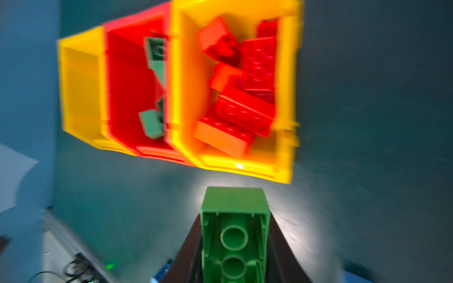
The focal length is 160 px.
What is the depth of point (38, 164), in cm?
45.8
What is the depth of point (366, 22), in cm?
16.2
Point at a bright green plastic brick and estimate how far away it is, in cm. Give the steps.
Position in the image: (150, 117)
Edges: (148, 110), (156, 138)
Apparent span = √((156 − 148)² + (138 − 110)²) = 29 px
Actual span ≈ 4.0 cm
Distance from the camera = focal length × actual span / apparent span = 160 × 4.0 / 29 = 22.1 cm
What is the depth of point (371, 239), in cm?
17.3
